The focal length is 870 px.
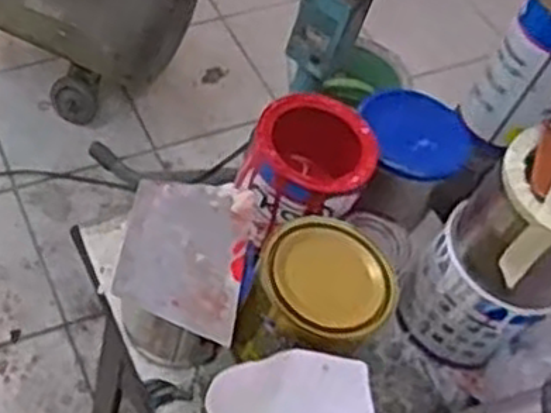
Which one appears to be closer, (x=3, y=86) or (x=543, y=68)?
(x=543, y=68)

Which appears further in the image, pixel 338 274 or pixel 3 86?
pixel 3 86

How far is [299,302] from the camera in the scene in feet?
2.353

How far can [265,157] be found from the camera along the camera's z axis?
78.9cm

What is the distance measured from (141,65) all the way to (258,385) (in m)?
1.072

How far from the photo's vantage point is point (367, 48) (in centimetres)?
182.4

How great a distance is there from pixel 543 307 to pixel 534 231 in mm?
105

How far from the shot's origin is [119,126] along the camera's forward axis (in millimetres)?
1841

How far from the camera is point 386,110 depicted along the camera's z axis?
0.878 metres

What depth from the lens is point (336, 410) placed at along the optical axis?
69.2 cm

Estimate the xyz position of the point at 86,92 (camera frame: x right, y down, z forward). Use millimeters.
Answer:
(-391, -236, 1778)

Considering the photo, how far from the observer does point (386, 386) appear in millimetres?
841

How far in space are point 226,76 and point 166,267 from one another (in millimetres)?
1328

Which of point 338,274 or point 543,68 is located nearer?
point 338,274

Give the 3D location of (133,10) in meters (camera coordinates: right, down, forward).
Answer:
(-0.260, -0.364, 1.584)

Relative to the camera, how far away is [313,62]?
1.174m

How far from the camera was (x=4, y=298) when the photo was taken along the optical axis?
1.559 m

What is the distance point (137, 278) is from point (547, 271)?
0.305 m

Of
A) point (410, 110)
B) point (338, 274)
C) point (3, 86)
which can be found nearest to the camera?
point (338, 274)

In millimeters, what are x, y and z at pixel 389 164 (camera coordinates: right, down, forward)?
(101, -42, 859)

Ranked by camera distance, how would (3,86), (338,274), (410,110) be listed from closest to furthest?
(338,274), (410,110), (3,86)

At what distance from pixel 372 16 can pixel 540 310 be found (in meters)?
1.556

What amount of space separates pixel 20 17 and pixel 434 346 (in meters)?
1.068
